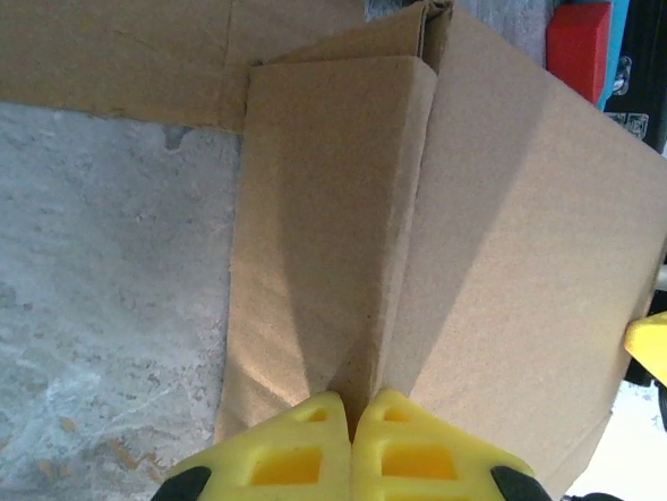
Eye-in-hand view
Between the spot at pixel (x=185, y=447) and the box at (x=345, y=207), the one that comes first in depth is the box at (x=345, y=207).
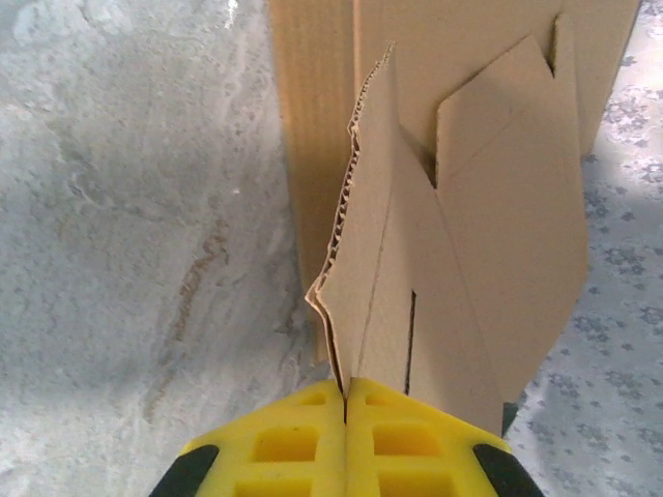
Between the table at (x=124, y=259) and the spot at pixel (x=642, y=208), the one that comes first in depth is the table at (x=124, y=259).
